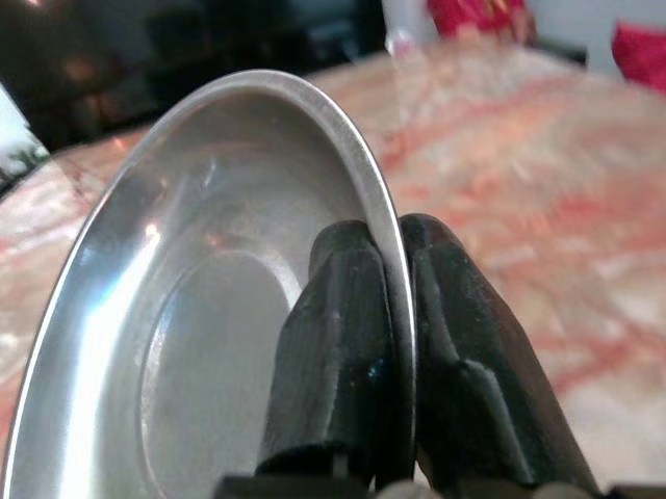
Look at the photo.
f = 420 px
Input: Give the 3D distance separating point (401, 59) and point (604, 288).
Output: 75.4 cm
Input: Give the 3D distance separating point (612, 127) and point (53, 296).
Output: 44.2 cm
Input: Give the 3D distance separating point (55, 382) and point (625, 374).
Output: 24.8 cm
Input: Quick one: depth of point (142, 281)?
Output: 18.4 cm
Input: Range to point (401, 59)?
Output: 86.1 cm
